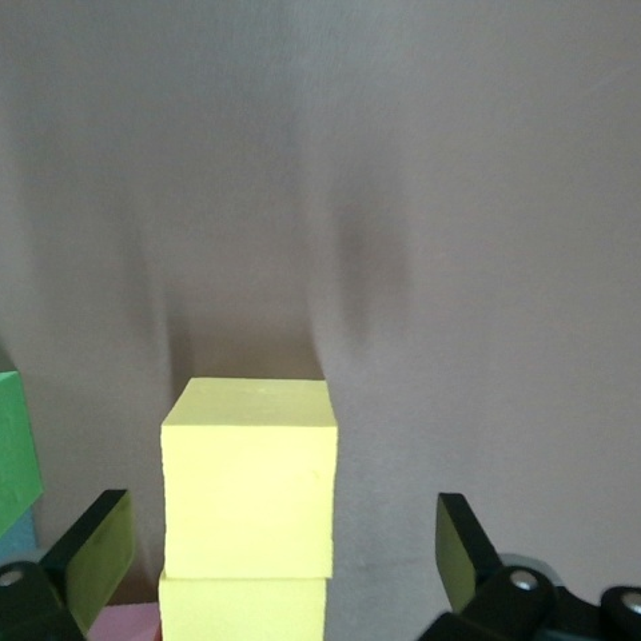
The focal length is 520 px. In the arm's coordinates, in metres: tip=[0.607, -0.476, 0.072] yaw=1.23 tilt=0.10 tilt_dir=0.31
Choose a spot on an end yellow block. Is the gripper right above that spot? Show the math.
End yellow block: at (249, 493)
Going straight down, the gripper lands at: (284, 519)
Gap right in the picture ≈ -0.011 m
Gap up in the picture ≈ 0.009 m
Picture right, in the arm's axes = (cos(yaw), sin(yaw)) = (cos(1.23), sin(1.23)) = (0.334, 0.942)
Picture up, in the arm's axes = (-sin(yaw), cos(yaw)) = (-0.942, 0.334)
Move = gap right * picture right + gap up * picture up = -0.011 * (0.334, 0.942) + 0.009 * (-0.942, 0.334) = (-0.012, -0.007) m
New position = tip + move = (0.607, -0.476) + (-0.012, -0.007) = (0.595, -0.483) m
Length of the move = sqrt((-0.012)^2 + (-0.007)^2) = 0.014 m
Lined up (within 0.02 m)? 0.014 < 0.02, so yes
